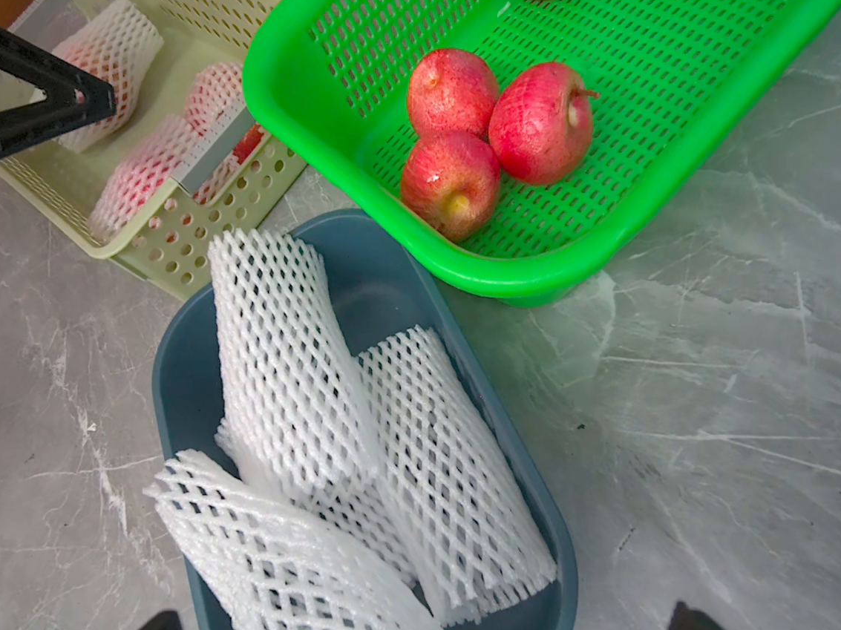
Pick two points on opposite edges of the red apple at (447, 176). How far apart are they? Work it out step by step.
Actual size ≈ 5.8 cm
Edge pixels: (413, 150), (493, 211)
Size in pixels = √((493 − 413)² + (211 − 150)²) = 101 px
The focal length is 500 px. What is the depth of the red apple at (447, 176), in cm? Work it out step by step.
Depth = focal length × actual size / size in pixels = 500 × 5.8 / 101 = 28.7 cm
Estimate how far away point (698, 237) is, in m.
0.297
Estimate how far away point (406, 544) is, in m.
0.230
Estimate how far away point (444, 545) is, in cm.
22.2
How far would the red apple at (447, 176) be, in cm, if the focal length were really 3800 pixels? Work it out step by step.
Depth = focal length × actual size / size in pixels = 3800 × 5.8 / 101 = 218.2 cm
